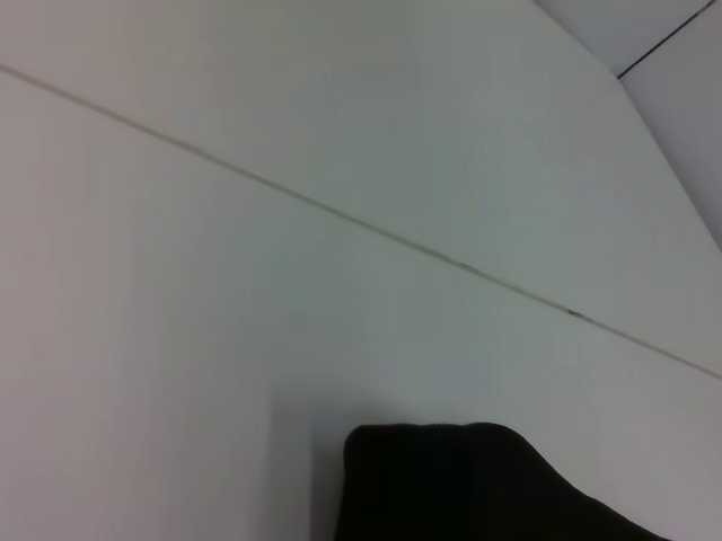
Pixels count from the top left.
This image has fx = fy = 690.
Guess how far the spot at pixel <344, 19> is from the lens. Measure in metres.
0.47m

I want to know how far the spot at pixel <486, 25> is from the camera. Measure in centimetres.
70cm

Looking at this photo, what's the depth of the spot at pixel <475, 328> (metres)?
0.36m

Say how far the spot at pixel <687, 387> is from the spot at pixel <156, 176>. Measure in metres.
0.42m

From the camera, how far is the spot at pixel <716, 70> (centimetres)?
88cm

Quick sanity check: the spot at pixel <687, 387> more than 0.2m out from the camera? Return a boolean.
true

